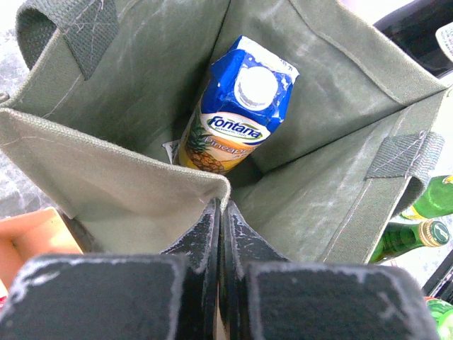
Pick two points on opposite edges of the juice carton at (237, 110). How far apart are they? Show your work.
Physical size ≈ 7.1 cm
Opposite edges: (201, 96), (278, 127)
Size in the image = sqrt((278 - 201)^2 + (127 - 96)^2) = 83 px
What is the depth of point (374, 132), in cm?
22.4
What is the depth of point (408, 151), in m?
0.179
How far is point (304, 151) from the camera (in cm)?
32.6
